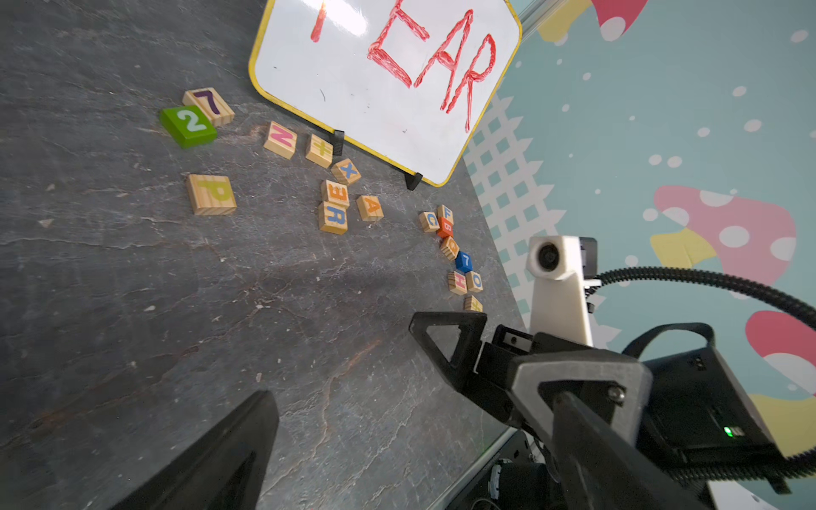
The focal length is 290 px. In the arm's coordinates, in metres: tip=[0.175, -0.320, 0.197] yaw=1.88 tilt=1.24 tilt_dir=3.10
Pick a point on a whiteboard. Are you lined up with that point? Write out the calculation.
Whiteboard: pixel (321, 48)
Where the gripper would land, going straight down: (226, 441)
Offset right in the image ≈ -0.051 m (measured in the arm's xy plane; from this camera angle, the point appears right of the landing spot)
Offset up in the image ≈ 0.347 m
Image right, in the arm's axes = (cos(yaw), sin(yaw)) = (cos(1.88), sin(1.88)) = (-0.304, 0.953)
Image up, in the arm's axes = (-sin(yaw), cos(yaw)) = (-0.953, -0.304)
Move = offset right × image right + offset up × image up = -0.051 × (-0.304, 0.953) + 0.347 × (-0.953, -0.304) = (-0.315, -0.154) m
Goal = tip + move = (0.175, -0.320) + (-0.315, -0.154) = (-0.140, -0.474) m
Distance to move = √((-0.315)² + (-0.154)²) = 0.351 m
Lined up (within 0.02 m)? 0.351 ≥ 0.02, so no
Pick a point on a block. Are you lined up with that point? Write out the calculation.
Block: pixel (208, 188)
Where the gripper would land, going straight down: (226, 441)
Offset right in the image ≈ -0.080 m
Offset up in the image ≈ 0.169 m
Image right, in the arm's axes = (cos(yaw), sin(yaw)) = (cos(1.88), sin(1.88)) = (-0.304, 0.953)
Image up, in the arm's axes = (-sin(yaw), cos(yaw)) = (-0.953, -0.304)
Move = offset right × image right + offset up × image up = -0.080 × (-0.304, 0.953) + 0.169 × (-0.953, -0.304) = (-0.137, -0.128) m
Goal = tip + move = (0.175, -0.320) + (-0.137, -0.128) = (0.038, -0.448) m
Distance to move = √((-0.137)² + (-0.128)²) = 0.187 m
Lined up (within 0.02 m)? 0.187 ≥ 0.02, so no
